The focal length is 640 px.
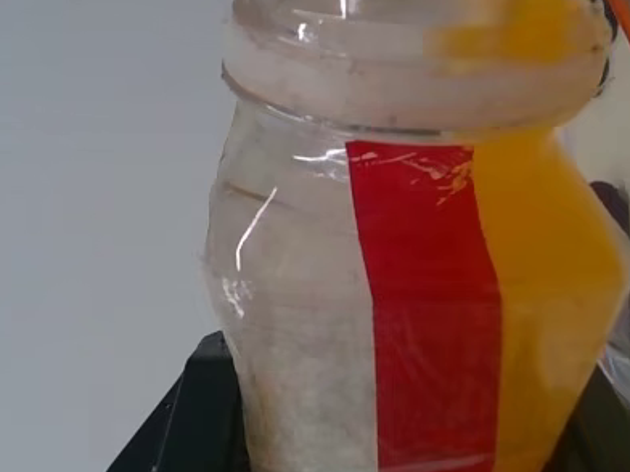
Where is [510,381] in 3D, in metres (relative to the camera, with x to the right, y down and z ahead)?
(0.019, 0.014, 0.060)

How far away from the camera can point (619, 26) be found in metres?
0.519

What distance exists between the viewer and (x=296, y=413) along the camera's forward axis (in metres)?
0.064

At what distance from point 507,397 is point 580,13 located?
0.037 m

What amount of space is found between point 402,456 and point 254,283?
0.023 m

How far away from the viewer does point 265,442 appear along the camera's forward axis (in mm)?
67

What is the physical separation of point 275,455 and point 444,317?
0.083 ft

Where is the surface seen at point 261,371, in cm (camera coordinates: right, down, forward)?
(-0.5, 1.4, 6.4)

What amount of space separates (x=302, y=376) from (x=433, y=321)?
14 millimetres

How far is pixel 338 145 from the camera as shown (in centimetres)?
6.2

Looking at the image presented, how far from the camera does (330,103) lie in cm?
6.1

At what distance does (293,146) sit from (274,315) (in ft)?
0.056

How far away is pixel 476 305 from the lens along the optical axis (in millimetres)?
56

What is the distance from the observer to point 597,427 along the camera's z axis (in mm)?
62

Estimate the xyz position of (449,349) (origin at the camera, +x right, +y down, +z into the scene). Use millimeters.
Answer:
(13, 11, 58)

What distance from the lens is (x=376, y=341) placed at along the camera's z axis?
0.192 ft

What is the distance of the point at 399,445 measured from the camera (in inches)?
2.45
